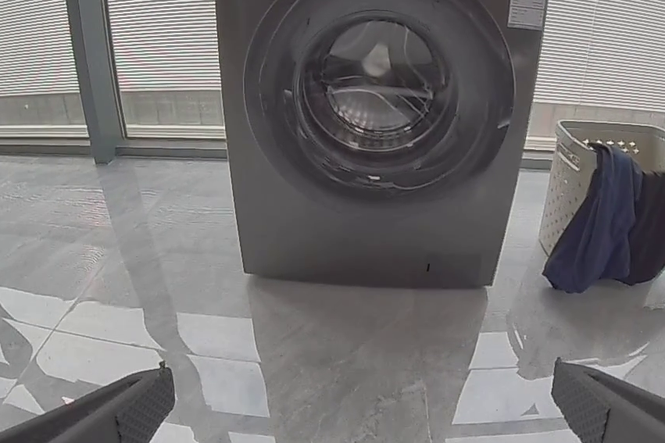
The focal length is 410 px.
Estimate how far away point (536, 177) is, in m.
1.491
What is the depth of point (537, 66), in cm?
68.8
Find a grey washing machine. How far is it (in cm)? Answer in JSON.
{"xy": [378, 12], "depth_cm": 67.0}
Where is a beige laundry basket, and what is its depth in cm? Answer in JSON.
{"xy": [659, 150], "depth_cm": 99.5}
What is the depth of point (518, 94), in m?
0.712
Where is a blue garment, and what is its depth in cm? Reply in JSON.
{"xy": [591, 250], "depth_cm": 79.1}
